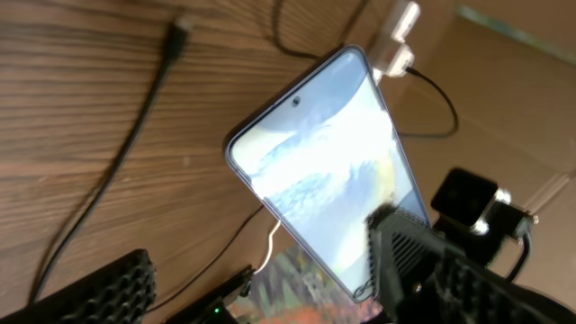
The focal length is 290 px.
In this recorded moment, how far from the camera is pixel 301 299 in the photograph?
3.679 feet

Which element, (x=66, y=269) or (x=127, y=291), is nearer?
(x=127, y=291)

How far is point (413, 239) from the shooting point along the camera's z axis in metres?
0.187

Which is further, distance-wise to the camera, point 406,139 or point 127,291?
point 406,139

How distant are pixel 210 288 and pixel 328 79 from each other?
551mm

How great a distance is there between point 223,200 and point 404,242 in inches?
10.24

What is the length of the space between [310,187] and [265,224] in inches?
18.37

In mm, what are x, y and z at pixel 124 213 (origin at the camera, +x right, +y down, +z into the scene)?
(-147, 46, 260)

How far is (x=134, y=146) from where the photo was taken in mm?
224

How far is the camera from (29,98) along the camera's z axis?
15.2cm

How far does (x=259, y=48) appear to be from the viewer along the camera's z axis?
26.6 cm

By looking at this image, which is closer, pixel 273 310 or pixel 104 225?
pixel 104 225

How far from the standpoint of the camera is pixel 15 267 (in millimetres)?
208

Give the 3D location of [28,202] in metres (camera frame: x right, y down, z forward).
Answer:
(-0.167, 0.026, 0.185)

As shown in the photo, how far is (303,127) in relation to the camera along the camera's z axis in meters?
0.131

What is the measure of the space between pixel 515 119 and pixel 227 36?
0.805m

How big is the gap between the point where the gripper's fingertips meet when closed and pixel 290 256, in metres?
1.081

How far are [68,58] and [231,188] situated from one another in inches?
10.00

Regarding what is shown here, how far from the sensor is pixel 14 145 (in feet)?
0.525

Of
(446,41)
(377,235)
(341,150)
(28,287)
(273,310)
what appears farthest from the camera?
(273,310)

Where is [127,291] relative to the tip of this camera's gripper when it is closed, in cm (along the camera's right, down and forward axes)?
(-4.5, 0.3, -1.3)

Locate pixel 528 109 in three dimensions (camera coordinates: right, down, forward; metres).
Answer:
(0.597, -0.133, 0.722)

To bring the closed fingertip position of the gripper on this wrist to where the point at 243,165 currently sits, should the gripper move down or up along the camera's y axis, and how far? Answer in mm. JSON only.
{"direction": "up", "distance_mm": 33}

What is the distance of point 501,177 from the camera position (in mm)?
763

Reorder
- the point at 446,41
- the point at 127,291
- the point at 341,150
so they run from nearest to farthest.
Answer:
the point at 127,291
the point at 341,150
the point at 446,41

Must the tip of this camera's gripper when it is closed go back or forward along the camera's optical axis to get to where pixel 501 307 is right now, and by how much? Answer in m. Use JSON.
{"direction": "back", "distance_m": 0.033}

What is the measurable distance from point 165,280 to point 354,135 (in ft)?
1.213
